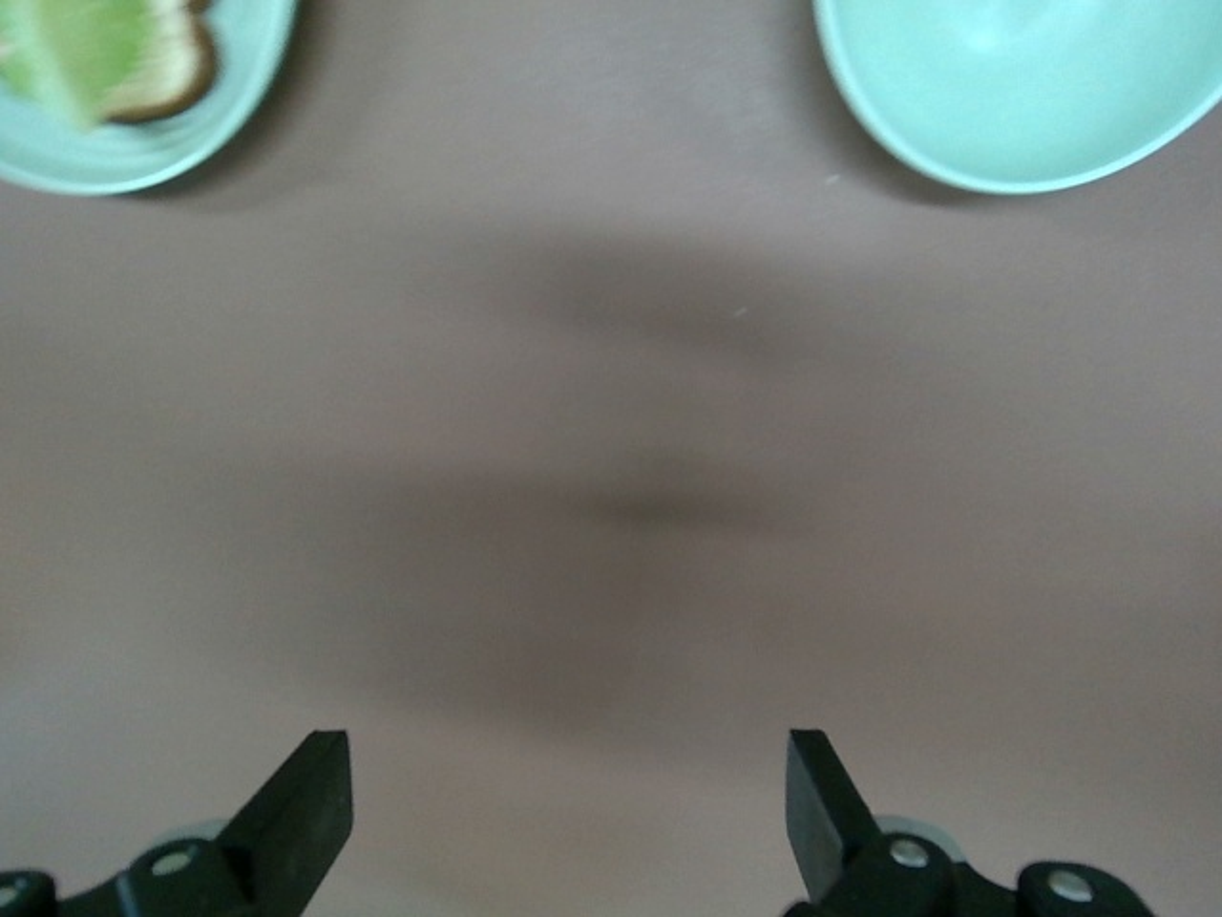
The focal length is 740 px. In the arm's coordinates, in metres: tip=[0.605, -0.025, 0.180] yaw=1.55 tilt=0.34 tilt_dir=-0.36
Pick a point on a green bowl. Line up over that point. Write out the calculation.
Green bowl: pixel (1022, 86)
Going straight down, the gripper lands at: (639, 446)
Offset right in the image ≈ 0.134 m
Offset up in the image ≈ 0.141 m
Image right, in the arm's axes = (cos(yaw), sin(yaw)) = (cos(1.55), sin(1.55)) = (0.021, 1.000)
Image up, in the arm's axes = (-sin(yaw), cos(yaw)) = (-1.000, 0.021)
Move = offset right * image right + offset up * image up = 0.134 * (0.021, 1.000) + 0.141 * (-1.000, 0.021) = (-0.138, 0.137) m
Target = tip + move = (0.605, -0.025) + (-0.138, 0.137) = (0.467, 0.112) m
Length of the move = sqrt((-0.138)^2 + 0.137^2) = 0.194 m
Already lined up (within 0.02 m)? 0.194 >= 0.02, so no
